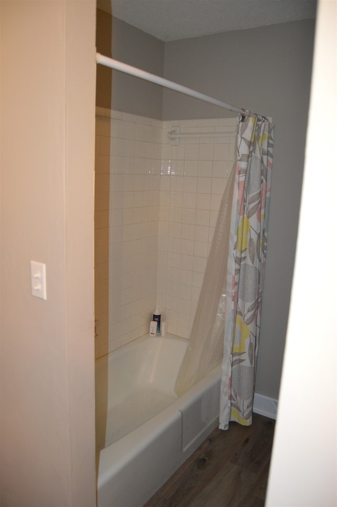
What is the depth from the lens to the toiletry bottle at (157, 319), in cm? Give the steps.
Edges: (157, 307), (157, 334)
Physical size across the line of sight: about 21.3 cm
Size in pixels = 334 - 307 = 27 px
Focal length: about 400 px
Distance from the camera = focal length * physical size / size in pixels = 400 * 21.3 / 27 = 315.6 cm
